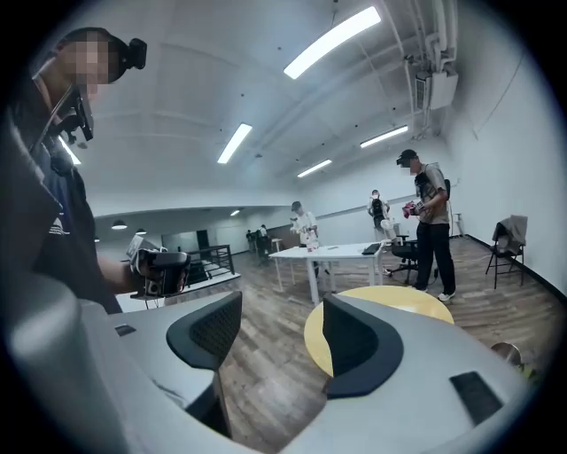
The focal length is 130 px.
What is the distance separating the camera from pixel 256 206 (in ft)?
16.35

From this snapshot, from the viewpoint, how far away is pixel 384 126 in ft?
8.18

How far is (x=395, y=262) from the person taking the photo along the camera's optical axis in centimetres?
254.4

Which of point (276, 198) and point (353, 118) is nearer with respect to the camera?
point (353, 118)

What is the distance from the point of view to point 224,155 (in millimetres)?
2577

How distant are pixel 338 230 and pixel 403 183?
117.03 inches

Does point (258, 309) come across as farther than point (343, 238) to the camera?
No

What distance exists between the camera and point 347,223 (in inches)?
198.61

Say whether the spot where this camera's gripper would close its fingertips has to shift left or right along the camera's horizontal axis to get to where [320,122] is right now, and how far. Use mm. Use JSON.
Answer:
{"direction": "right", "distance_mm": 982}

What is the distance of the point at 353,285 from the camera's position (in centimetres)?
220.6

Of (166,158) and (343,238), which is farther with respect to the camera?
(343,238)

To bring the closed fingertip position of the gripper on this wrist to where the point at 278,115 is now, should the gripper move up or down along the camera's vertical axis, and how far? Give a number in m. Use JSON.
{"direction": "up", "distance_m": 2.677}

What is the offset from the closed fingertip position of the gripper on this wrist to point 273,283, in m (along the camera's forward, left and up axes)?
(3.001, 0.209, -1.323)

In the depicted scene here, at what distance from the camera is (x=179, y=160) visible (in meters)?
3.10

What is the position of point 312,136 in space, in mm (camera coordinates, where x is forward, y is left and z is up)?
(3449, -877, 2612)

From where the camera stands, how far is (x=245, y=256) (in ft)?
22.06

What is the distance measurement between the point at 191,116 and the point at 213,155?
4.902 feet

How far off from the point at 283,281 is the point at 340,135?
4.41 meters

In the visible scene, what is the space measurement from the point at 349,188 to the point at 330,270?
12.646ft

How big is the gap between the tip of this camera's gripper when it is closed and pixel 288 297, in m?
2.52

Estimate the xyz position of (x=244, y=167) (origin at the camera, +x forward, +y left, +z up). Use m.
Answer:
(4.387, 1.302, 2.077)

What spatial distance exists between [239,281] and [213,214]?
392.6 cm

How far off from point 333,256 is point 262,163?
420.8 centimetres

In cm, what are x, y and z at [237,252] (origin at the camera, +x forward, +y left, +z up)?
(655.4, 224.4, -130.4)

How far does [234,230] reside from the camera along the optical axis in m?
6.51

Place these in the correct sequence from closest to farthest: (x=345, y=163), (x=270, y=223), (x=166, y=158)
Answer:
(x=166, y=158) < (x=345, y=163) < (x=270, y=223)

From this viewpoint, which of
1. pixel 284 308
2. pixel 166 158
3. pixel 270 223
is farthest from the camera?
pixel 270 223
